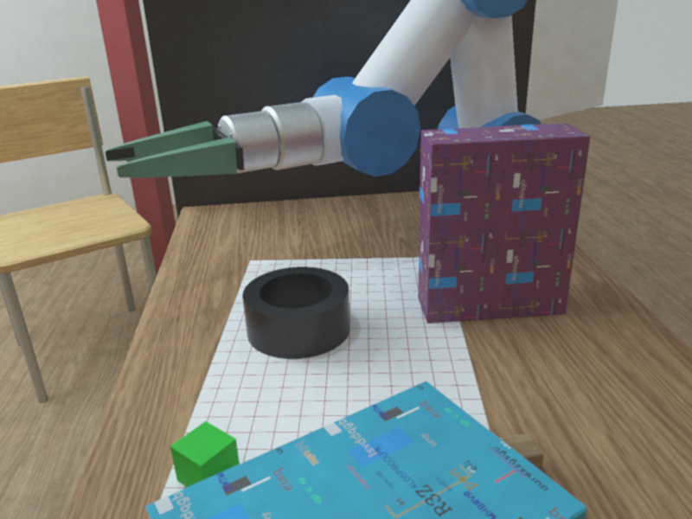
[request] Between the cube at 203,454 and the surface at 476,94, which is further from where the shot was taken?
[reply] The surface at 476,94.
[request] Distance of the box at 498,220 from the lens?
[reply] Approx. 614 millimeters.
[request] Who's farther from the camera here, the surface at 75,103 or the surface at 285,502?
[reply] The surface at 75,103.
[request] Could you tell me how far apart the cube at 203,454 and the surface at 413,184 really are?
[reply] Approx. 688 millimeters.
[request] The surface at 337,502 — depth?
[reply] Approx. 403 millimeters.
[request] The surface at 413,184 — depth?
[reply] Approx. 1040 millimeters.
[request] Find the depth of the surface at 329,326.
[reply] Approx. 608 millimeters.
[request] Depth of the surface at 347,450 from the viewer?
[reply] Approx. 447 millimeters.
